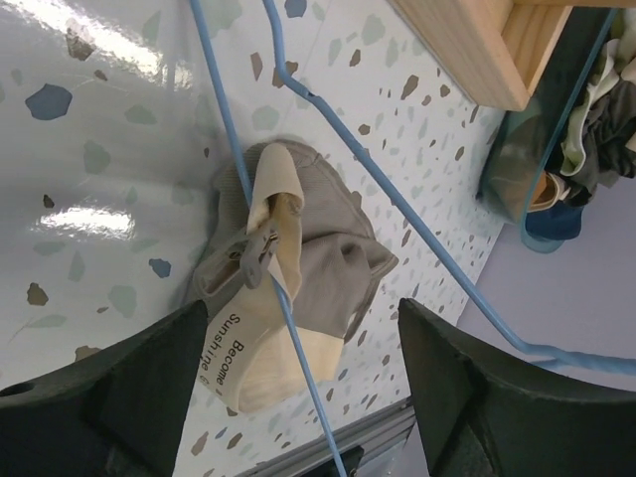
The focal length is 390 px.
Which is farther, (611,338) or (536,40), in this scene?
(611,338)

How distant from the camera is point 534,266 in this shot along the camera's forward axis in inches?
24.63

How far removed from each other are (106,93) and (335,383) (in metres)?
0.355

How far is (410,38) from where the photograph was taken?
0.949ft

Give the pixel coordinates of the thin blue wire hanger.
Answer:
(231,139)

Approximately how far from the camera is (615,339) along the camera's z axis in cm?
55.5

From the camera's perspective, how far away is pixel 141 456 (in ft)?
0.306

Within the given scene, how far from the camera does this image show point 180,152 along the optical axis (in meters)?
0.195

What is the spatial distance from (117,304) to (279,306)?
85mm

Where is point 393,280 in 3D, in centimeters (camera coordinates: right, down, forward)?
(7.6, 4.3, 42.8)

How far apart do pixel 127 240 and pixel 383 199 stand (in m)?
0.219

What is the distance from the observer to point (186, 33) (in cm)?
17.4

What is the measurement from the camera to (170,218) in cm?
20.5

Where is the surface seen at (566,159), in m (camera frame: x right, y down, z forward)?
(0.263, -0.089, 0.417)

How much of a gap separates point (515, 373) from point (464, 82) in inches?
13.09

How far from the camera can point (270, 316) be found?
20.3 cm

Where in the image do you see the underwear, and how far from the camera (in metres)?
(328, 263), 0.286 metres

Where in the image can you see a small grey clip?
(256, 256)

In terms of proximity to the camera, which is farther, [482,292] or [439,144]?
[482,292]
